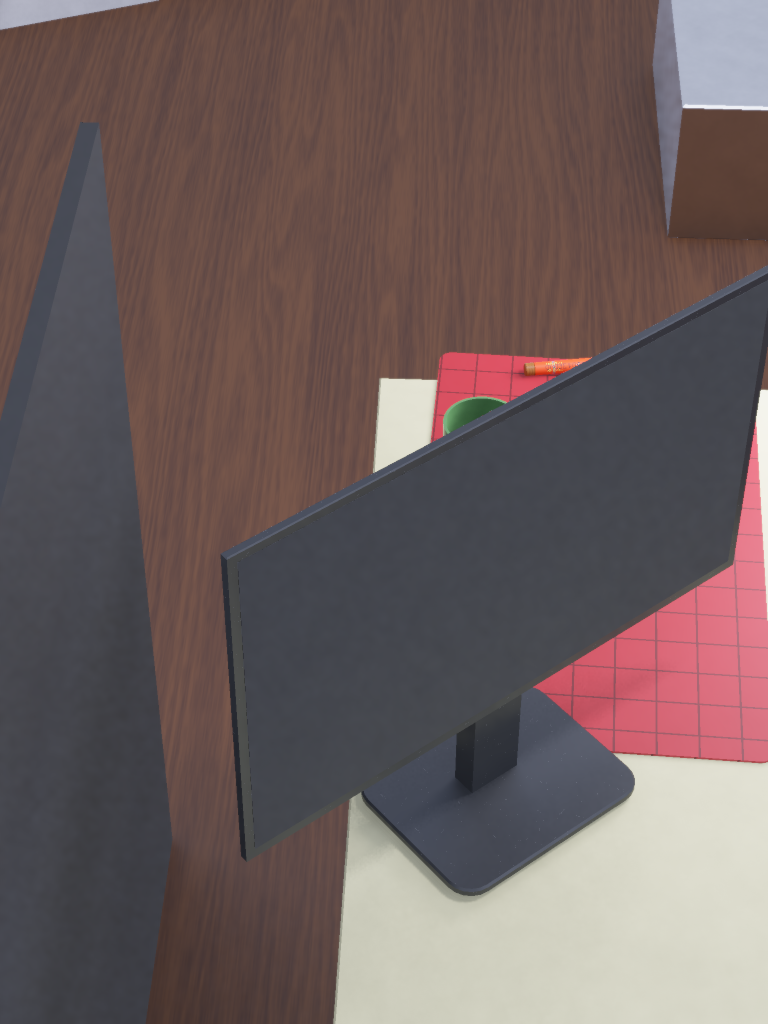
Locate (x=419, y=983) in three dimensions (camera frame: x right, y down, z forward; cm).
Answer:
(3.1, 40.9, 186.6)

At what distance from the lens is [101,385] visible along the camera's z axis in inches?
91.82

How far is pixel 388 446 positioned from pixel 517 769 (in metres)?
0.49

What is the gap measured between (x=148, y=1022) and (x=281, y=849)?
0.33 meters

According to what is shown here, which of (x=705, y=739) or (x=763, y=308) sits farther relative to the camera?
(x=705, y=739)

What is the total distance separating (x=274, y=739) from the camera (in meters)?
1.73

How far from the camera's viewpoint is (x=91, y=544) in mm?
2301

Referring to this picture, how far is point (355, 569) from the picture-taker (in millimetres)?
1670

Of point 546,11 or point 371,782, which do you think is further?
point 546,11

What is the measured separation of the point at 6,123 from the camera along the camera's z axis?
14.567 feet

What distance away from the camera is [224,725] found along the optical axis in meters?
3.24

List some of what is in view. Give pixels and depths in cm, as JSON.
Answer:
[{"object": "monitor", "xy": [489, 599], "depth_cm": 181.8}]

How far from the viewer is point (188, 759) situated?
10.470ft

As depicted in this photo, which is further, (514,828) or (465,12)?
(465,12)

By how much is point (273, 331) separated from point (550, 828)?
2.09 metres

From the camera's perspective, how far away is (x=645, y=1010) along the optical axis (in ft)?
6.06

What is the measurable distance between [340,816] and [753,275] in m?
1.50

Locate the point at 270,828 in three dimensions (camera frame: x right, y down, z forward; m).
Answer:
(-0.095, 0.264, 1.797)
